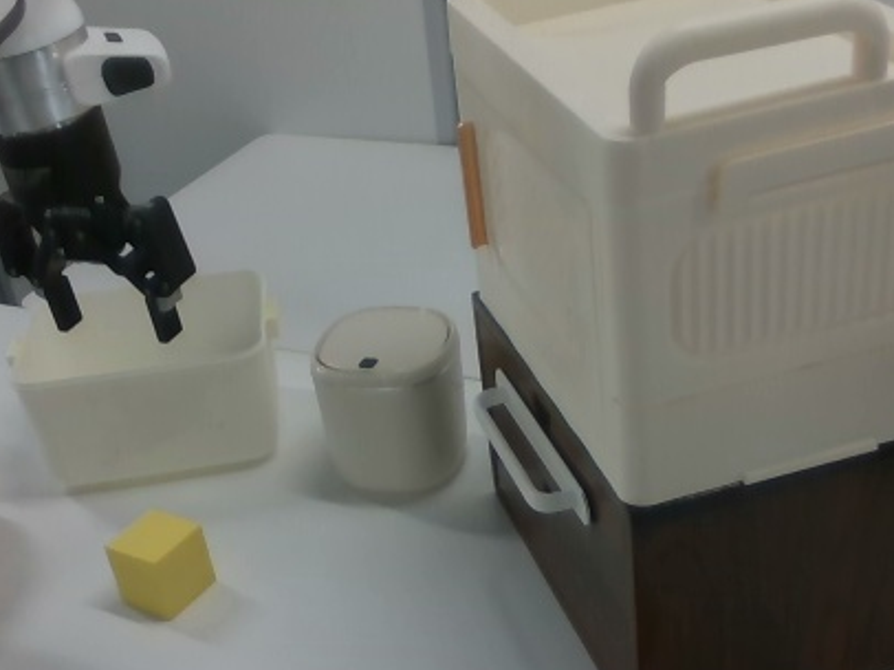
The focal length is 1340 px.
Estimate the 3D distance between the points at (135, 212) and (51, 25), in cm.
12.6
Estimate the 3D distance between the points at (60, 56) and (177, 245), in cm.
14.3
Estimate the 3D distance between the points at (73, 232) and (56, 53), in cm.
12.5
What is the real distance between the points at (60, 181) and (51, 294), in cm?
12.2
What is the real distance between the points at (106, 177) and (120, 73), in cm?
7.0
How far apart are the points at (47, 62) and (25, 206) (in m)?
0.102
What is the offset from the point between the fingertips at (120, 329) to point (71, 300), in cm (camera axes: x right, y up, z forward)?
-3.9, 2.2, 1.5
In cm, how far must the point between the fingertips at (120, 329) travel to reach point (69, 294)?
4.9
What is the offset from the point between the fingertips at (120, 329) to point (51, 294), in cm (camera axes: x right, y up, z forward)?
-4.8, 2.5, -0.4
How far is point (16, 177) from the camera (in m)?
0.867
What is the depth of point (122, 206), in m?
0.900
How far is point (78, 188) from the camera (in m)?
0.869
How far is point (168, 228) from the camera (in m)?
0.893
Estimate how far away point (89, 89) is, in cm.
84.0
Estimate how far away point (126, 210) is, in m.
0.889
